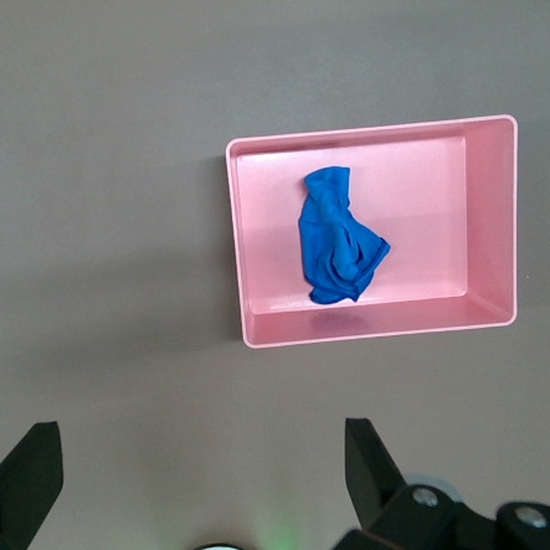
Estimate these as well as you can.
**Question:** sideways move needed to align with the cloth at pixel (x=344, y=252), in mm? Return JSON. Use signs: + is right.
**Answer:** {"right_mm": 146}

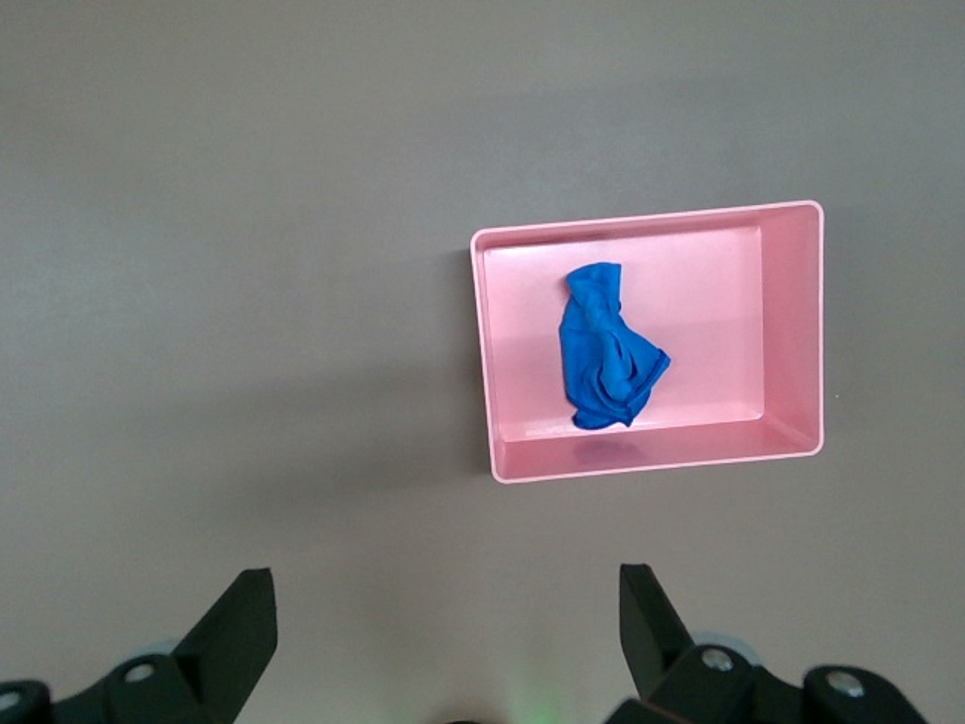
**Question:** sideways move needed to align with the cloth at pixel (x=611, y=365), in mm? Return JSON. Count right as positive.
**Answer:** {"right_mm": 138}

